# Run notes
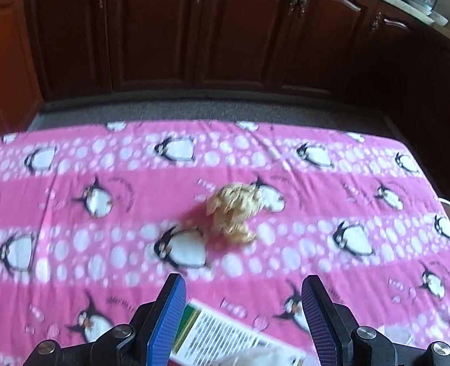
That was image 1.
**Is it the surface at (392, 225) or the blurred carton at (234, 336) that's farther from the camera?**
surface at (392, 225)

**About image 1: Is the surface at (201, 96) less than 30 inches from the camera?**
No.

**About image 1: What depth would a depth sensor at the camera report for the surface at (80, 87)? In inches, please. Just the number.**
44.3

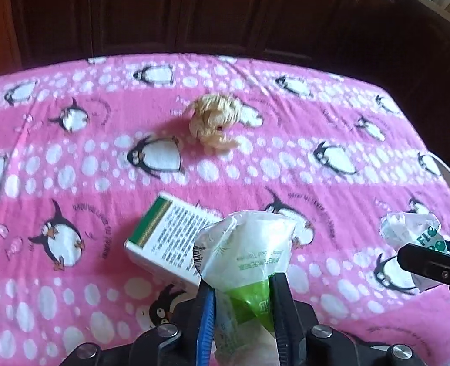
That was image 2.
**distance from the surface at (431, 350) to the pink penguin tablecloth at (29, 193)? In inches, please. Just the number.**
14.2

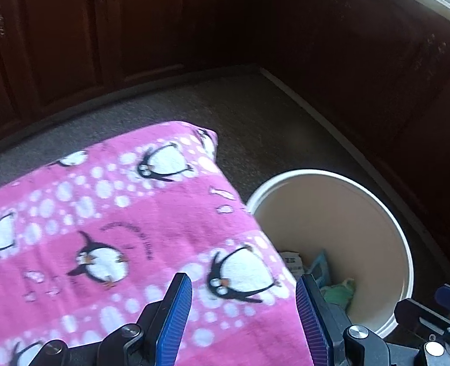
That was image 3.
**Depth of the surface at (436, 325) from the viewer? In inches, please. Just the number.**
4.2

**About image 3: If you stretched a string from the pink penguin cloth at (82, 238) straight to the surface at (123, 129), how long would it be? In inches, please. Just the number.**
38.3

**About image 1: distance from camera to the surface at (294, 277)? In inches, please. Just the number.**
9.6

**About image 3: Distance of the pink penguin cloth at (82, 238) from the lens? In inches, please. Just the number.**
8.1

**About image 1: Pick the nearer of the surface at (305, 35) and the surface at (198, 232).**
surface at (198, 232)

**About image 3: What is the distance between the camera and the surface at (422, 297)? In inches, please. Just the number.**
28.1

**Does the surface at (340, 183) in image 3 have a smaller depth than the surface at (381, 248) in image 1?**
No.

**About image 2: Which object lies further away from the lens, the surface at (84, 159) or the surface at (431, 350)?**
surface at (84, 159)

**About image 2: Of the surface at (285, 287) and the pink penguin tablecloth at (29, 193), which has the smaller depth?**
surface at (285, 287)

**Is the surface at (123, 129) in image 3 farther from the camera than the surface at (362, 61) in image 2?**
No.

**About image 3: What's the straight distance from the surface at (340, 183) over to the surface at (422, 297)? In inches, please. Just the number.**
28.8

